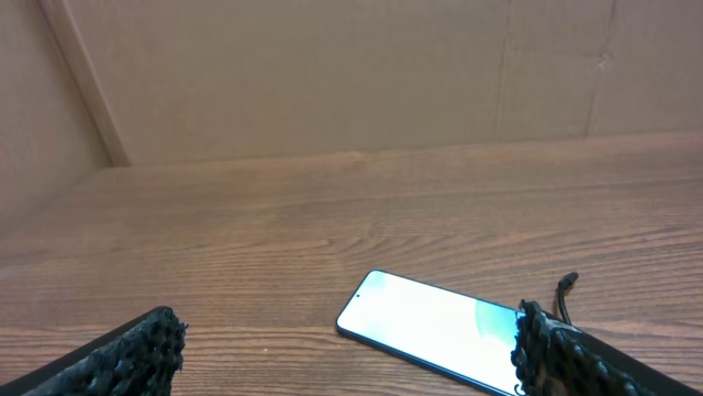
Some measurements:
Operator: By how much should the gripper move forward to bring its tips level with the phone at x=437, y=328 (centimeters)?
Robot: approximately 13.7 cm
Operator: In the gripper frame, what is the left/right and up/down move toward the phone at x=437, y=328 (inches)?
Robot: 2.7 in to the right and 5.6 in down
